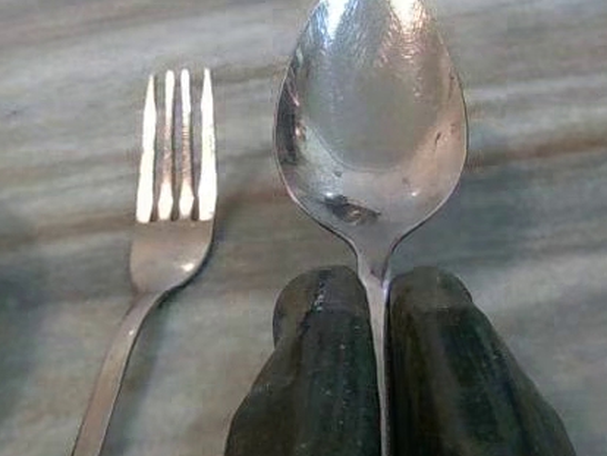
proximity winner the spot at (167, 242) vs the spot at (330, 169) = The spot at (330, 169).
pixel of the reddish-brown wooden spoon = No reddish-brown wooden spoon visible.
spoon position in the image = (371, 107)
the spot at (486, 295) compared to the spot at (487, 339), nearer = The spot at (487, 339).
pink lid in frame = No.
